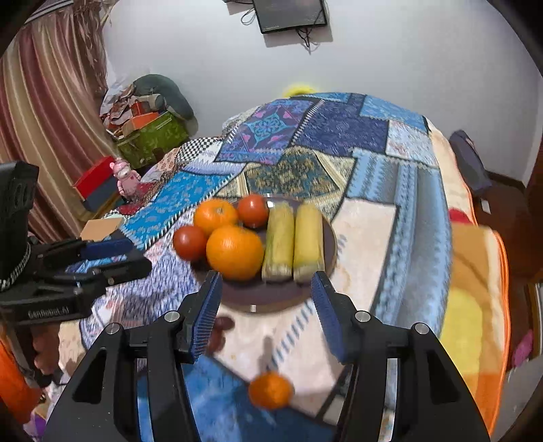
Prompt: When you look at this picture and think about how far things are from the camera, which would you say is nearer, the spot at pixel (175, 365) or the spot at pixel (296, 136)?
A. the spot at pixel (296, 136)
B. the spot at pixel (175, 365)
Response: B. the spot at pixel (175, 365)

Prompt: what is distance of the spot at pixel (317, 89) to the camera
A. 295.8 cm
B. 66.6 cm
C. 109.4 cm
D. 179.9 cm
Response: C. 109.4 cm

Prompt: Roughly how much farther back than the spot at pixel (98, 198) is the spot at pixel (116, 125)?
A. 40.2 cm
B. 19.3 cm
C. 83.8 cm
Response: A. 40.2 cm

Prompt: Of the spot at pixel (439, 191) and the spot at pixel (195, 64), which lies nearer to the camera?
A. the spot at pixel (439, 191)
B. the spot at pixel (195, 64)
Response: A. the spot at pixel (439, 191)

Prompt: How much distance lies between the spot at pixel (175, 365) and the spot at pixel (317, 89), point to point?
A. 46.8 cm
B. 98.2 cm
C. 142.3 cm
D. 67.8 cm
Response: C. 142.3 cm

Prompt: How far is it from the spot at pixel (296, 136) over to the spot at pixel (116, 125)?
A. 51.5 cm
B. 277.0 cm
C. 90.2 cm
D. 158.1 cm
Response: D. 158.1 cm

